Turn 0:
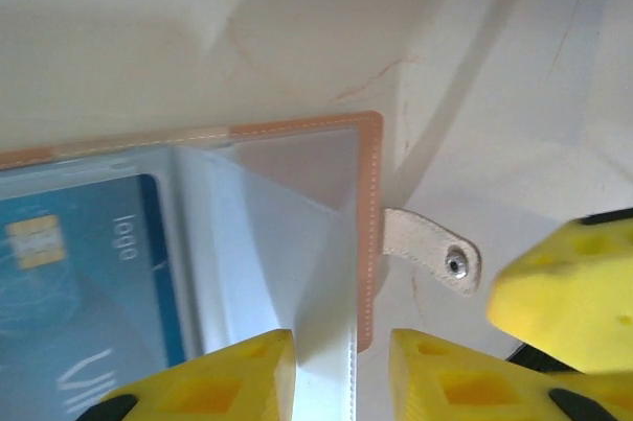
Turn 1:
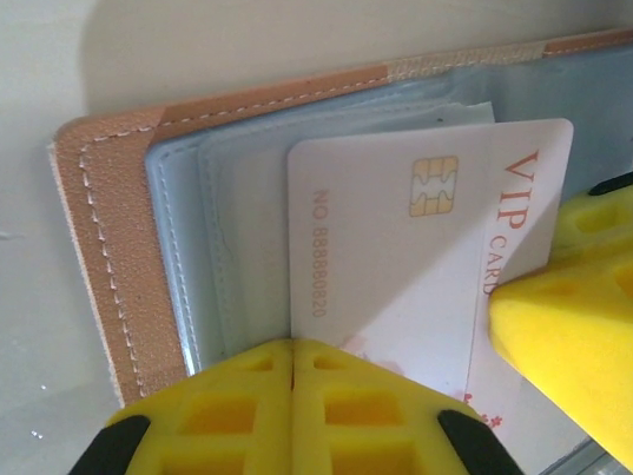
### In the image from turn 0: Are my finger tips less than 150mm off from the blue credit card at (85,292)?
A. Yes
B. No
A

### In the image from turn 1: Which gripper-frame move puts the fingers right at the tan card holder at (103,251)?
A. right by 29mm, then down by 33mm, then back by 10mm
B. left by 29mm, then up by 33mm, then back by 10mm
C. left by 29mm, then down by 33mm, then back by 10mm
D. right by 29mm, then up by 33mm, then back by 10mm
B

